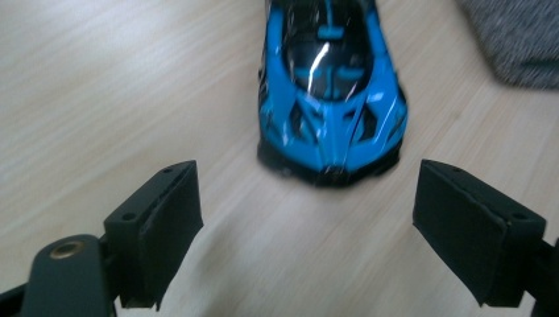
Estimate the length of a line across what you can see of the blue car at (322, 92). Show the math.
True size ≈ 6.7 cm
Opposite edges: (259, 92), (402, 92)
Size in pixels = 402 - 259 = 143 px
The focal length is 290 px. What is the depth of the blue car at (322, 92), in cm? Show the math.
Distance = focal length * true size / size in pixels = 290 * 6.7 / 143 = 13.6 cm
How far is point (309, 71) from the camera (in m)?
0.133
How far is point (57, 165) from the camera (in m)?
0.139
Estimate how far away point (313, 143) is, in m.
0.127
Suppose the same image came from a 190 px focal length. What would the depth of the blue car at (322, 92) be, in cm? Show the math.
Distance = focal length * true size / size in pixels = 190 * 6.7 / 143 = 8.9 cm
